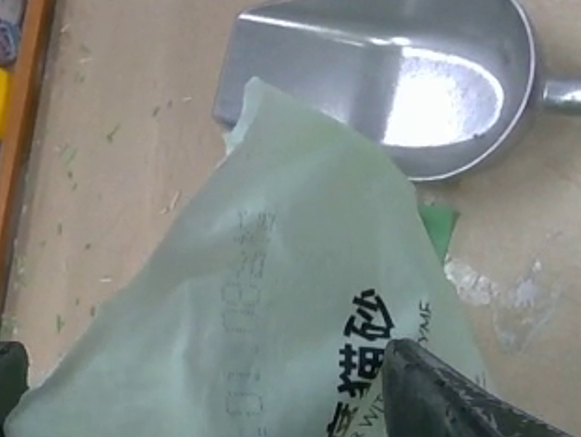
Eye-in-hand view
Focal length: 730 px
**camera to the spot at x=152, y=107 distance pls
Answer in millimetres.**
387 mm

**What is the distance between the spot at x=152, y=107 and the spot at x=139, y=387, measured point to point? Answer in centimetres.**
27.8 cm

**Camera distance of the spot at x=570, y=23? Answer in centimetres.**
29.5 cm

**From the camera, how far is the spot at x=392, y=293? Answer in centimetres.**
15.4 cm

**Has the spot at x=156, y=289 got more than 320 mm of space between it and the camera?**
No

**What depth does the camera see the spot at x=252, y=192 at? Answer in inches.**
5.6 in

